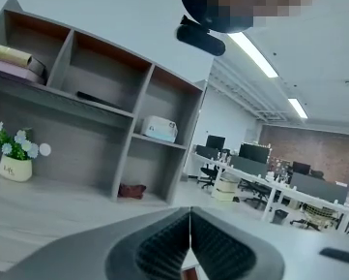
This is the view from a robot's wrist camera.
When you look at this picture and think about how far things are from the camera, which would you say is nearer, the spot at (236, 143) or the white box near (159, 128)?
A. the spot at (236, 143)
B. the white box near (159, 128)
B
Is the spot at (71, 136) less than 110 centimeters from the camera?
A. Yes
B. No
A
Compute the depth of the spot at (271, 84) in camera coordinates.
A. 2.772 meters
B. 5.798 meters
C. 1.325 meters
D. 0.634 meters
A
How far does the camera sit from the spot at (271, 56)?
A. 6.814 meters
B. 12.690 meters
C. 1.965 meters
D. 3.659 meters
C
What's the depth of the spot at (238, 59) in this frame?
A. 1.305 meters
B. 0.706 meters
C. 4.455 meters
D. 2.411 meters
D
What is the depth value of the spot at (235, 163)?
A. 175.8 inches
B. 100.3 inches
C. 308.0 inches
B
